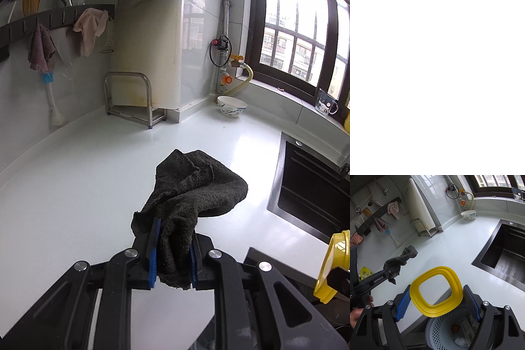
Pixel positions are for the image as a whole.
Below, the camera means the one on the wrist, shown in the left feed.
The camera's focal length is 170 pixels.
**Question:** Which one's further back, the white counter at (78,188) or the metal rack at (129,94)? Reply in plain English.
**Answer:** Depth comparison of the white counter at (78,188) and the metal rack at (129,94): the farther is the metal rack.

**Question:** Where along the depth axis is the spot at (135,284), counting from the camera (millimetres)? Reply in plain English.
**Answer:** From the lens, the spot at (135,284) is about 62mm away.

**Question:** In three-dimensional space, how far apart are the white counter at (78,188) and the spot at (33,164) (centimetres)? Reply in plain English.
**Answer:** Going straight from the white counter at (78,188) to the spot at (33,164) covers 22.3cm.

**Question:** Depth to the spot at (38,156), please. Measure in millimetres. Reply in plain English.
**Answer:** Along the camera's viewing axis, the spot at (38,156) is 376mm out.

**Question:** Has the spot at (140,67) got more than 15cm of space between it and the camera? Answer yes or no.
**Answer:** yes

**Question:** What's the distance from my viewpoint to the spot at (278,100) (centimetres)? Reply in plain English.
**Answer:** The spot at (278,100) lies at roughly 53.6cm from the camera.

